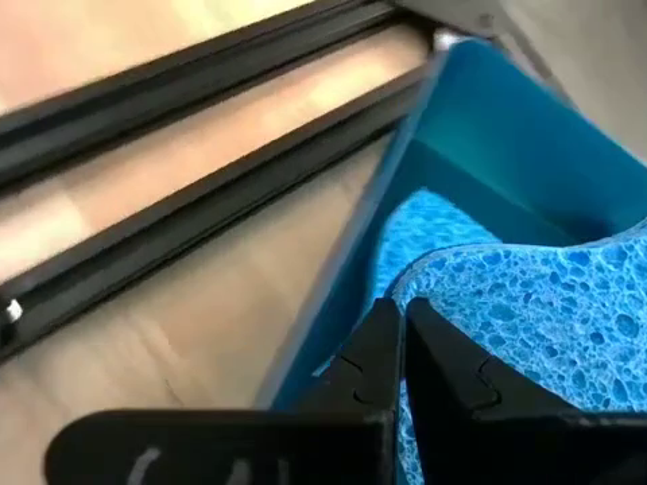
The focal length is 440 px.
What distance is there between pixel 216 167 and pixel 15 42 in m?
0.10

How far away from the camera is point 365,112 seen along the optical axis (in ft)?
0.77

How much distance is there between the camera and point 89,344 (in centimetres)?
17.3

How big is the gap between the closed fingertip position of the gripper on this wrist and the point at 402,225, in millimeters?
114

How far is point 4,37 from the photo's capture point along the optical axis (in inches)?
7.74

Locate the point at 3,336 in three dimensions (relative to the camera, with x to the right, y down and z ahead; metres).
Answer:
(-0.107, 0.032, 0.157)

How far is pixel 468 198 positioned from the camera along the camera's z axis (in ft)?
0.81

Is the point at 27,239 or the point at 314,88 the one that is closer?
the point at 27,239

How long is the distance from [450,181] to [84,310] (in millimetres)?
189

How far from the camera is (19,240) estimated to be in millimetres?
177

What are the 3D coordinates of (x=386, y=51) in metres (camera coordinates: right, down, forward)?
(0.038, -0.115, 0.261)

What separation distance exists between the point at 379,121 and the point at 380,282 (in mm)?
91

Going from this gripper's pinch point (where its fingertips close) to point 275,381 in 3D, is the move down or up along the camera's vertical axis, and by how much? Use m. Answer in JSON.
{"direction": "down", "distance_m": 0.040}

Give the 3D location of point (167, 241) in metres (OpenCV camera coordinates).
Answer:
(-0.063, 0.000, 0.184)

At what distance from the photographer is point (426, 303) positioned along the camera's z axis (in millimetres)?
101

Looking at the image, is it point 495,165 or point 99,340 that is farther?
point 495,165

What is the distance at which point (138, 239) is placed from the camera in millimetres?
181

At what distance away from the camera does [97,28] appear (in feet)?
0.69

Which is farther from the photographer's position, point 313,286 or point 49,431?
point 313,286

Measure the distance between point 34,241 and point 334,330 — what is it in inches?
4.94

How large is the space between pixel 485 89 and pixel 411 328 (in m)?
0.17

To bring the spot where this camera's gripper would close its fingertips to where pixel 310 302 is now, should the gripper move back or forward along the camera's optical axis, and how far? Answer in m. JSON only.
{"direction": "forward", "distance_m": 0.096}

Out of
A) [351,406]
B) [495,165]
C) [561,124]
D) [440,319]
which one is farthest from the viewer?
[495,165]

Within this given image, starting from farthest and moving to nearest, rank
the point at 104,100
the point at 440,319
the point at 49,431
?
the point at 104,100 > the point at 49,431 > the point at 440,319

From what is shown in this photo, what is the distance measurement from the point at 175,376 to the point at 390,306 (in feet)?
0.38

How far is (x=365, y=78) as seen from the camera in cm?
25.1

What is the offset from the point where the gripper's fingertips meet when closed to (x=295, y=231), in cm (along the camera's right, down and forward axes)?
(-3.3, -2.5, 10.4)
